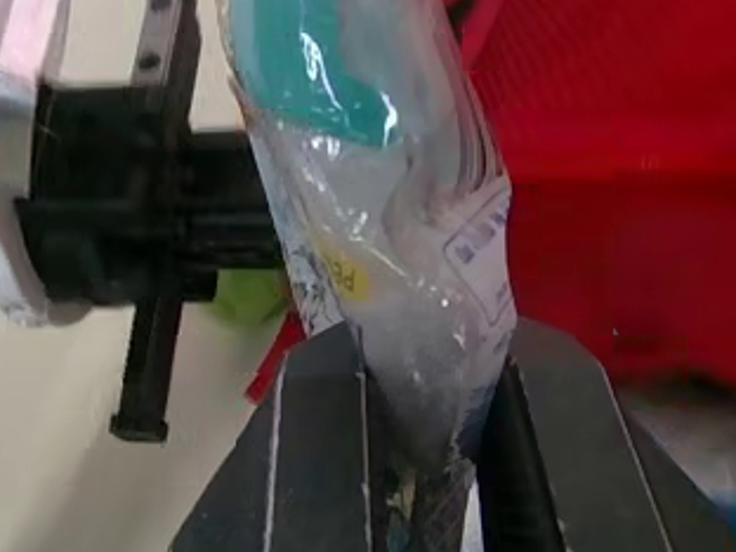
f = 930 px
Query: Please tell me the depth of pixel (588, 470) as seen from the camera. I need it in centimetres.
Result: 6.6 centimetres
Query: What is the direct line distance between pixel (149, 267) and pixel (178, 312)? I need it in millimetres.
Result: 16 millimetres
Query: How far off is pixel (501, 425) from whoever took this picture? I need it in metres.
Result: 0.073 metres
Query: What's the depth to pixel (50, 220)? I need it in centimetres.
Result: 20.8 centimetres
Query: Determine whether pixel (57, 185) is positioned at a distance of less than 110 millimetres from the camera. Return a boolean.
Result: false
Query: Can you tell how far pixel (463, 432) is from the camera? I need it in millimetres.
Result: 76 millimetres
